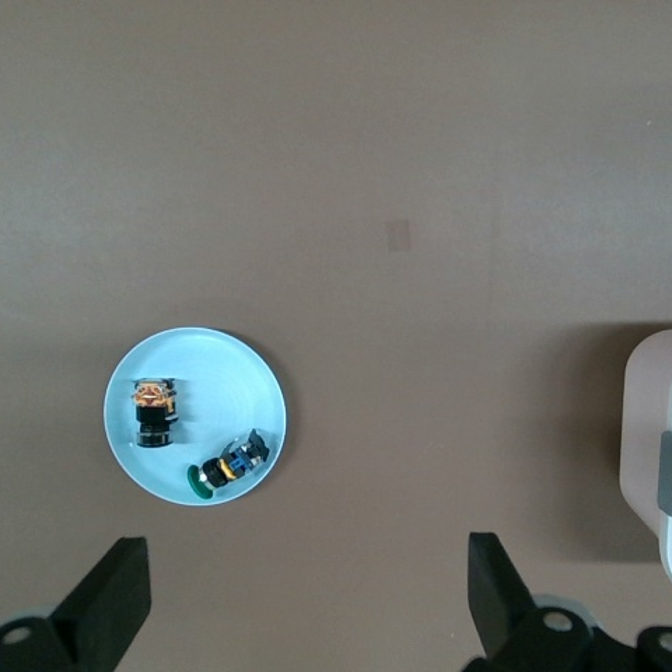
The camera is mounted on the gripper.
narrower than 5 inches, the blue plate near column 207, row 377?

No

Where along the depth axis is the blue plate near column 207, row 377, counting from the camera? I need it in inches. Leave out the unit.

22.0

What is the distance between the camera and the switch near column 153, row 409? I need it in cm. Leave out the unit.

53.4

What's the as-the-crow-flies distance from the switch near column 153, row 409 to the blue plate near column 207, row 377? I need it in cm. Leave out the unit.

6.2

